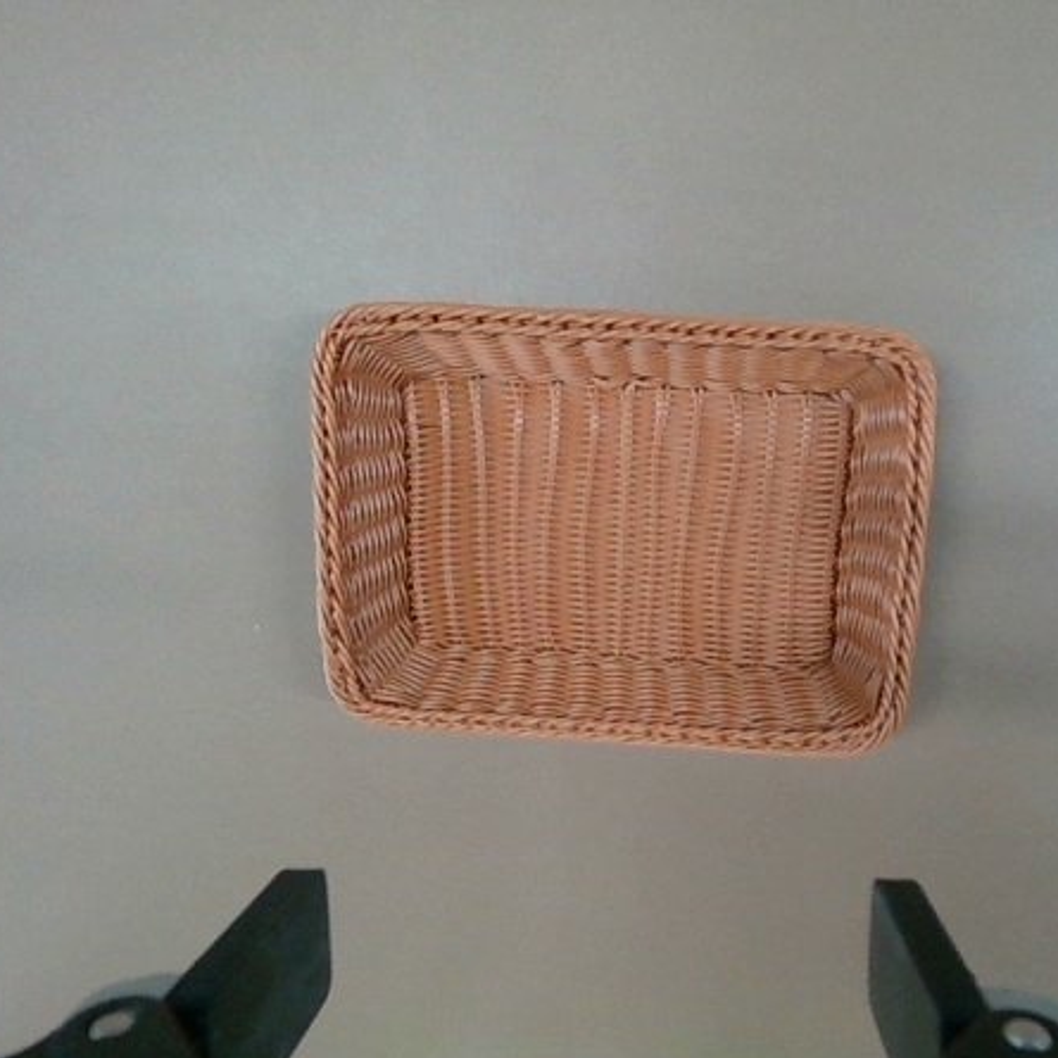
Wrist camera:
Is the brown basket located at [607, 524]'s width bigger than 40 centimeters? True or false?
False.
